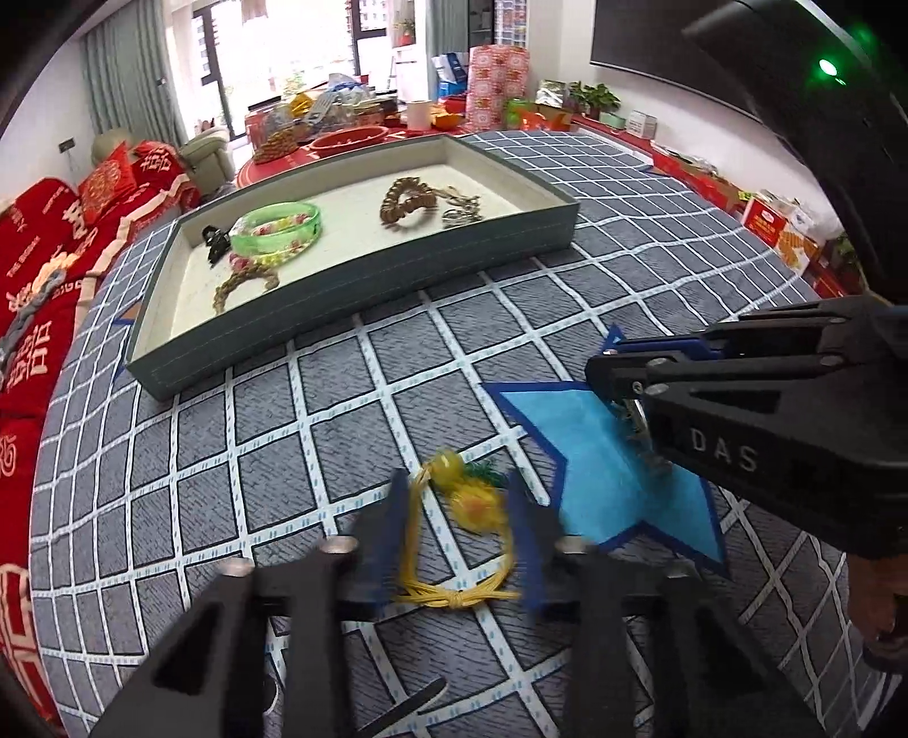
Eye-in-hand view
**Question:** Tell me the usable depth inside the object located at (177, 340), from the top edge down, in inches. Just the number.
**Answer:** 1.2

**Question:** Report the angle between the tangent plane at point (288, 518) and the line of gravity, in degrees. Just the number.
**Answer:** 90

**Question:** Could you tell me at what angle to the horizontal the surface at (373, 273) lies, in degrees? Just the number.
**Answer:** 86

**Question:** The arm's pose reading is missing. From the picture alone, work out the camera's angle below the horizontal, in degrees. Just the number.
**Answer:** 52

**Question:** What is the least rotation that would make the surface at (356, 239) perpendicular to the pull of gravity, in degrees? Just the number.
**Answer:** 1

